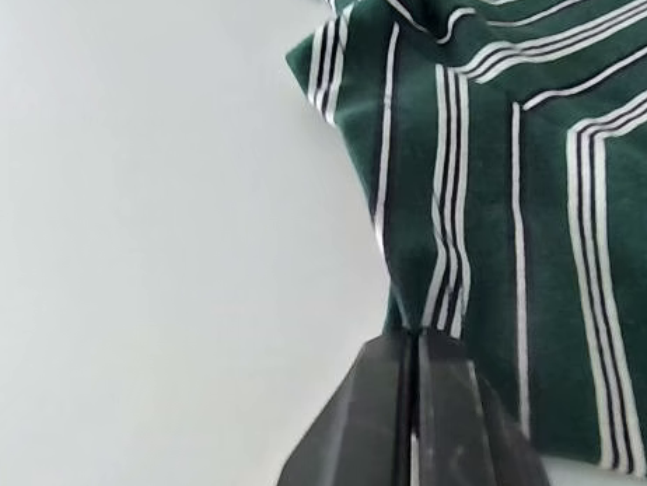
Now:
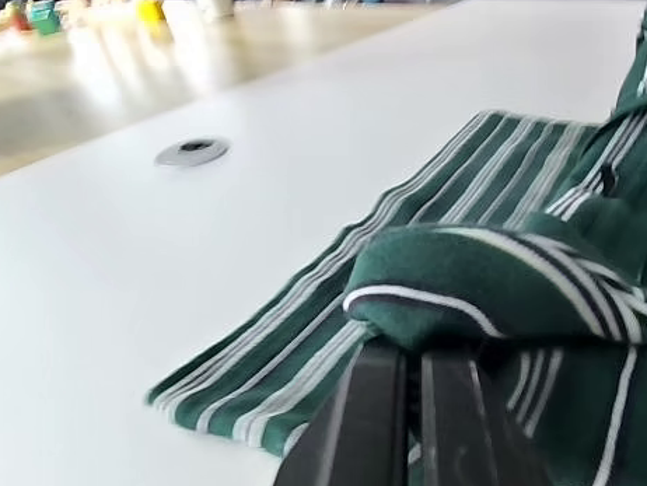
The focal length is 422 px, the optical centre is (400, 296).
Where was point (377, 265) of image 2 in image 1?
moved
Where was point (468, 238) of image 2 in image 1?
moved
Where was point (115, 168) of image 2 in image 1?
out of view
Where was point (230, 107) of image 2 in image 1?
out of view
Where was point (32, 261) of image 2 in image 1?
out of view
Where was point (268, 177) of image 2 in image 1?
out of view
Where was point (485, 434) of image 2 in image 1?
on the gripper
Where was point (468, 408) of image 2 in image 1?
on the gripper
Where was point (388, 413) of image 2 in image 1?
on the gripper
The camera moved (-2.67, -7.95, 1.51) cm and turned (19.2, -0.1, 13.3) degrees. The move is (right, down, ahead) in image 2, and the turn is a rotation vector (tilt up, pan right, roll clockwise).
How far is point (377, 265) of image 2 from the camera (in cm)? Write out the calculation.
Same point in image 1: it moved, so can't triangulate
Depth by eye ≈ 9.2 cm
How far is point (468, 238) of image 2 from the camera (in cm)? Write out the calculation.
Same point in image 1: it moved, so can't triangulate
Depth by eye ≈ 9.2 cm
